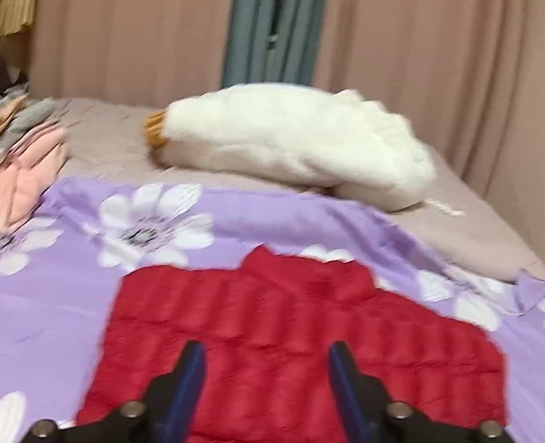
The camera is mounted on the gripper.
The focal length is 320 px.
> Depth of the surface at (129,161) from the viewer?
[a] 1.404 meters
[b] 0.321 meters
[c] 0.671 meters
c
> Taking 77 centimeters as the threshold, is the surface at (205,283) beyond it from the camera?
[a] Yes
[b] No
b
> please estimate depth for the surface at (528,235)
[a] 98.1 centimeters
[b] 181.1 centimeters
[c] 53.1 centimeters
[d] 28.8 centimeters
a
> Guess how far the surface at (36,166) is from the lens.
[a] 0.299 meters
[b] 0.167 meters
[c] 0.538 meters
c
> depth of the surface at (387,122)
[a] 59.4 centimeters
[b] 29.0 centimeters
a
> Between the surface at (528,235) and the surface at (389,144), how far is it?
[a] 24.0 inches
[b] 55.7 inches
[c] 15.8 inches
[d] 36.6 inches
d
